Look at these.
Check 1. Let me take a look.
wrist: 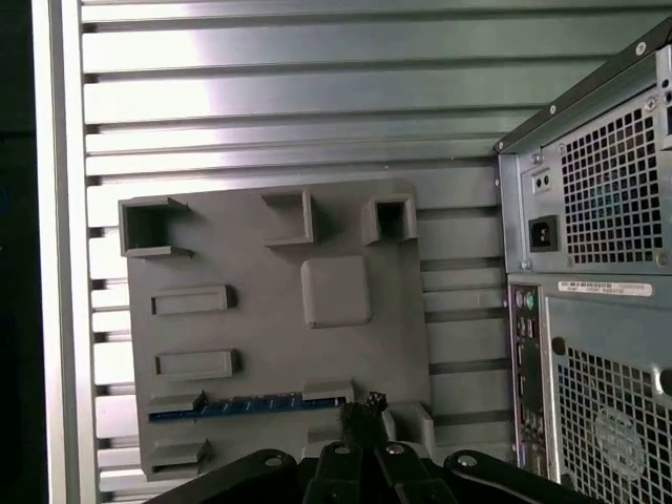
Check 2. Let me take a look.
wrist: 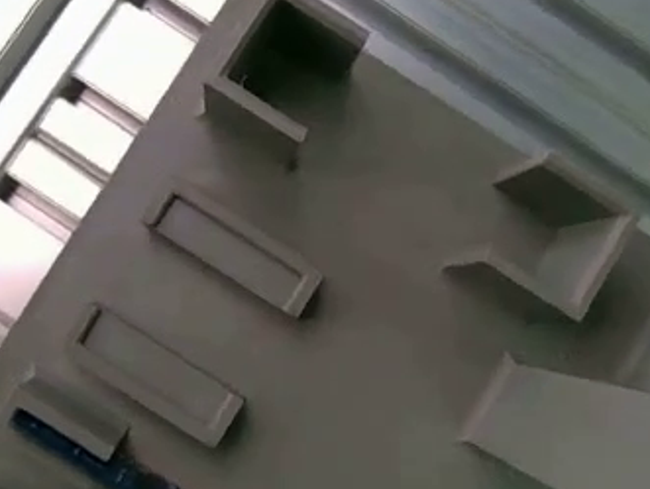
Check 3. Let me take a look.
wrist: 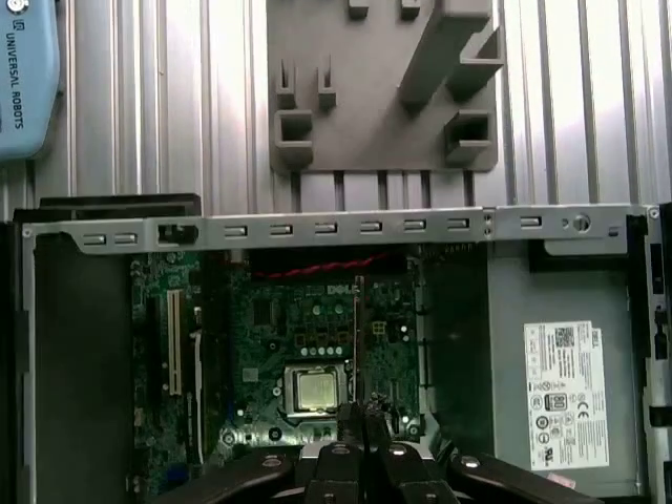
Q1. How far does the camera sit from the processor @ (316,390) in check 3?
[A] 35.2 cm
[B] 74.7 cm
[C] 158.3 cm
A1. [A]

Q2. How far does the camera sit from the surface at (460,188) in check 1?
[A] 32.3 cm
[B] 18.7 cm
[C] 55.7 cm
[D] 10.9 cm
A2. [A]

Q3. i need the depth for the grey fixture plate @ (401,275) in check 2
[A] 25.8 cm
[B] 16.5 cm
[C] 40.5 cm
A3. [A]

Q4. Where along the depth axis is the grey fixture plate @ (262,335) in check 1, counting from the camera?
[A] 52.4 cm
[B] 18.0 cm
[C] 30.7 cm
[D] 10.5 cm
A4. [C]

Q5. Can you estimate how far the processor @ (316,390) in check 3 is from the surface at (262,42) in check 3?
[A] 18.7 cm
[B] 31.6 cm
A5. [B]

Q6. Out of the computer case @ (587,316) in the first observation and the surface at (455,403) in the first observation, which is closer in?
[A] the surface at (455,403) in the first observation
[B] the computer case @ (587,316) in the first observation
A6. [B]

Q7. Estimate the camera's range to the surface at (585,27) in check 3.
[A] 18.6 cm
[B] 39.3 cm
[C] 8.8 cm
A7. [B]

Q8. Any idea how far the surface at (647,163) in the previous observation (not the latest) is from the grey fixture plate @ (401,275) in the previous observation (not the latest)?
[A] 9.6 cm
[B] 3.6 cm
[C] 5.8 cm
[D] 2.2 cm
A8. [A]

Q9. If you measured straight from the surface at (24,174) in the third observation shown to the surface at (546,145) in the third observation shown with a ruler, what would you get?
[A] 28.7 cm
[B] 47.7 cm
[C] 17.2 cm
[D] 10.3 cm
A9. [B]

